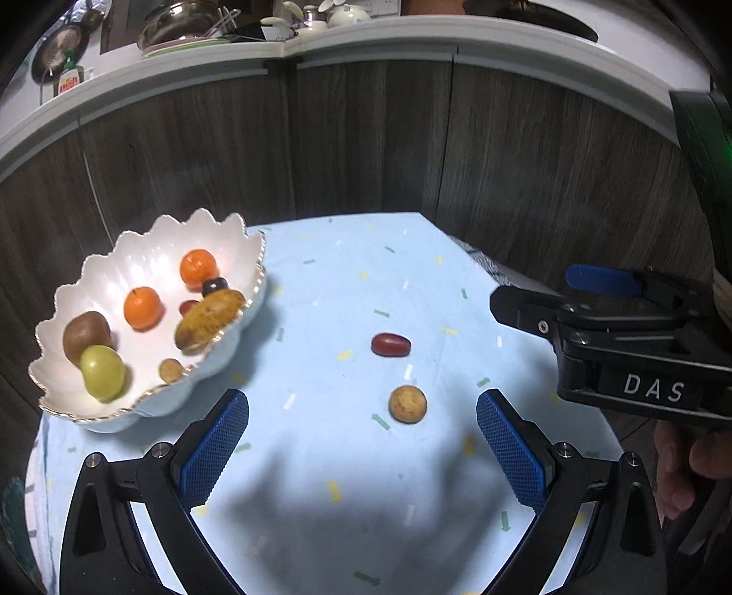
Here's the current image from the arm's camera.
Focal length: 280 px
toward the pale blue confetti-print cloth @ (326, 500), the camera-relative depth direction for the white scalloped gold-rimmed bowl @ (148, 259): closer
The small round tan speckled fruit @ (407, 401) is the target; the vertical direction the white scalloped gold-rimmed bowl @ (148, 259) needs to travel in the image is down.
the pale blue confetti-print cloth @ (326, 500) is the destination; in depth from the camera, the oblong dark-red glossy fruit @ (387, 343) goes closer
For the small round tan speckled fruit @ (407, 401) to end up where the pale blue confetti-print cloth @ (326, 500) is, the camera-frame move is 2.1in to the left, 2.4in down and 1.3in back.
